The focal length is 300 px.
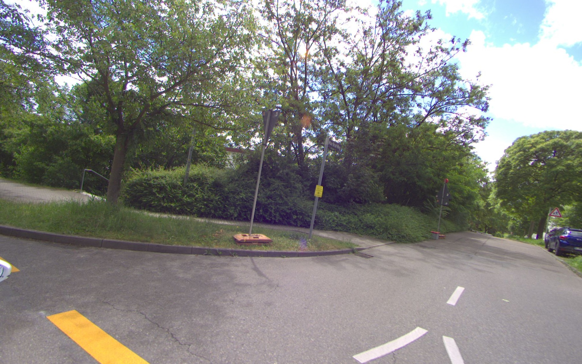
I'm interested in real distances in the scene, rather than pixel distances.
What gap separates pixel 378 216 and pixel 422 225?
9.32 ft

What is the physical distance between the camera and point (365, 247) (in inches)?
365

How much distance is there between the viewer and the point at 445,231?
18.3 m

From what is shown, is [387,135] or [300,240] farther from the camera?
[387,135]

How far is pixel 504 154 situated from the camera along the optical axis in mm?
31847

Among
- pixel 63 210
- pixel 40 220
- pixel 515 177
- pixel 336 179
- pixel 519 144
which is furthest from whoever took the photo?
pixel 515 177

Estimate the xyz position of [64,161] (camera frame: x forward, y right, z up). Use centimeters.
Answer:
(1330, -1013, 121)

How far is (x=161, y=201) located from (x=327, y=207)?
673 centimetres

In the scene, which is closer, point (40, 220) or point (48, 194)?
point (40, 220)

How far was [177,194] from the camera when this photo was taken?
10761mm

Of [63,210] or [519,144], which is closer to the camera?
[63,210]

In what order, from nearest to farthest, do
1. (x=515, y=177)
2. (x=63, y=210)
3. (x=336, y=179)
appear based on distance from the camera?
(x=63, y=210)
(x=336, y=179)
(x=515, y=177)

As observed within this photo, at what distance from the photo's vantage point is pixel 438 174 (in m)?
17.1

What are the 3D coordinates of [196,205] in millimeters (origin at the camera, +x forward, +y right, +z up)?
(10741, -3439, -514)

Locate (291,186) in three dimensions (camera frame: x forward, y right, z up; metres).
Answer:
(13.12, -0.06, 0.15)

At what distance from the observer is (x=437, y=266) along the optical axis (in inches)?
318

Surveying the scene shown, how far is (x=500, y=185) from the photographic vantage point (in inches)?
1264

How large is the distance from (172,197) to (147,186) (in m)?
0.93

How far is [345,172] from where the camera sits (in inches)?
580

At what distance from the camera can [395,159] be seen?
61.8 feet

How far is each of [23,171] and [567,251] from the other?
28.0m

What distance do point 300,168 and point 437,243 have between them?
6.89m

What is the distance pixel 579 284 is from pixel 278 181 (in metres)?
10.0
